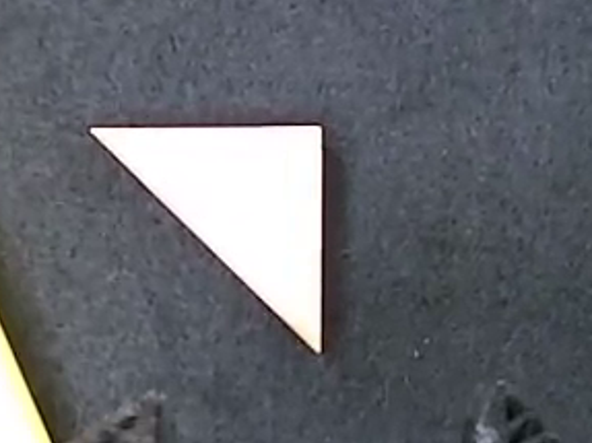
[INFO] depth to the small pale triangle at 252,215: 150 mm
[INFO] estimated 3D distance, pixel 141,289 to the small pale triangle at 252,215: 22 mm
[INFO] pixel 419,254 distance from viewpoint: 155 mm
